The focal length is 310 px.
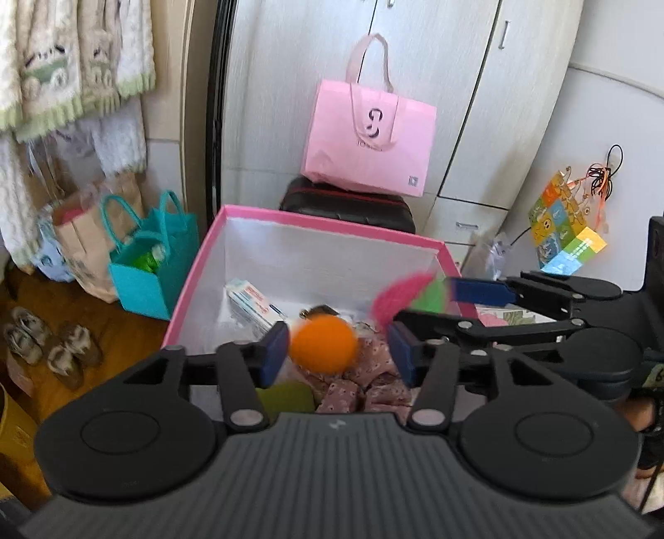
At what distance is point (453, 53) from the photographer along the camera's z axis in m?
0.688

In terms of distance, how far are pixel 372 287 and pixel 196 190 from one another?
98.0 cm

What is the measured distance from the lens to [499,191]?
100.3 centimetres

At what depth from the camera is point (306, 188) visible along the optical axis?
794 millimetres

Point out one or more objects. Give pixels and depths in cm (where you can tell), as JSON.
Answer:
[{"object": "floral fabric", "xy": [365, 382], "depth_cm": 17.5}, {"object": "pink box", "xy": [195, 274], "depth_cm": 18.7}, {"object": "small carton", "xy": [253, 305], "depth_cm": 25.5}, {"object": "orange ball", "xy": [324, 349], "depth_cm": 13.8}, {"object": "teal tote", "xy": [156, 265]}]

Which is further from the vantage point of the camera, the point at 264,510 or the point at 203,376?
the point at 203,376

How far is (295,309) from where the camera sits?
31.0 centimetres

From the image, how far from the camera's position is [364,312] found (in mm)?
326

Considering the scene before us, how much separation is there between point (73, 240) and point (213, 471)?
3.052 ft

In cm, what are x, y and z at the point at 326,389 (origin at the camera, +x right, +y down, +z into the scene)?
(-0.5, 8.3, 17.9)

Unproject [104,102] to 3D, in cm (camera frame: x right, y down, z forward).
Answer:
(-59.1, -39.4, 55.5)

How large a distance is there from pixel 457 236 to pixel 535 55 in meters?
0.743

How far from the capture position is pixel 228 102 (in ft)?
2.399

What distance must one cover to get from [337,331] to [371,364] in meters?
0.058

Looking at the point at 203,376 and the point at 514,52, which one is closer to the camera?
the point at 203,376

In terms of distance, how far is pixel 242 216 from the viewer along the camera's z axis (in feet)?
0.825

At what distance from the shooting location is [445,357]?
0.296 feet

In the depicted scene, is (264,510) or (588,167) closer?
(264,510)
